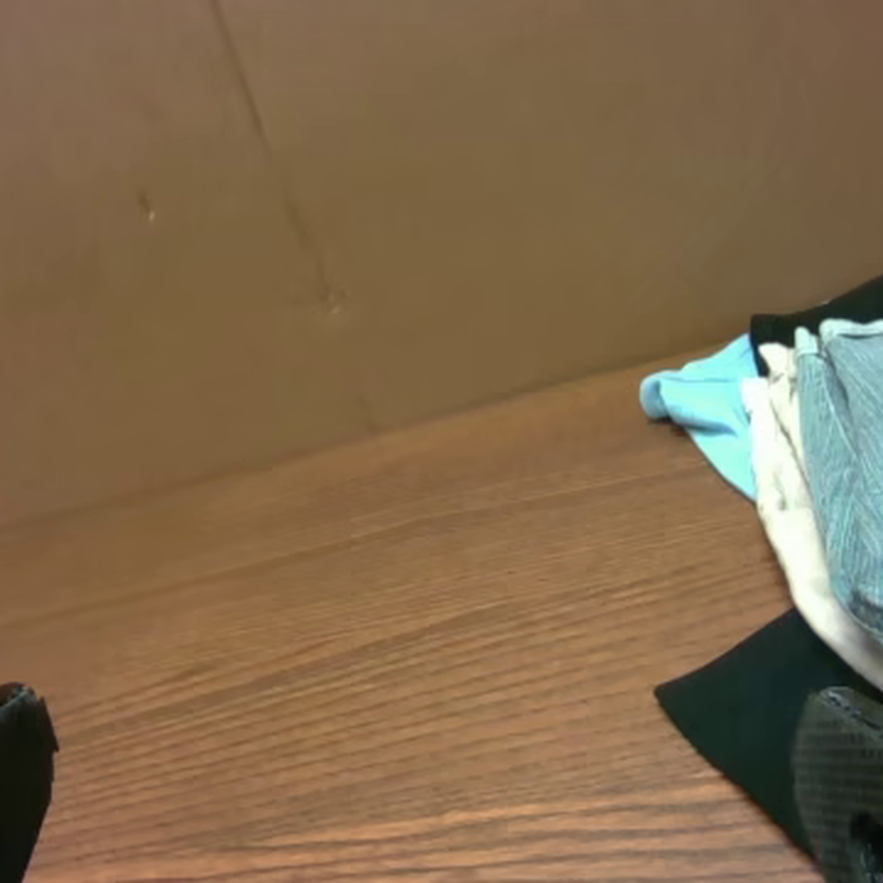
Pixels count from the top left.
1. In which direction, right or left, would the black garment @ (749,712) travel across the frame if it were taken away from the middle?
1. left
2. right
2
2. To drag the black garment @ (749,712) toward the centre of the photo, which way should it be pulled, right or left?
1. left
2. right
1
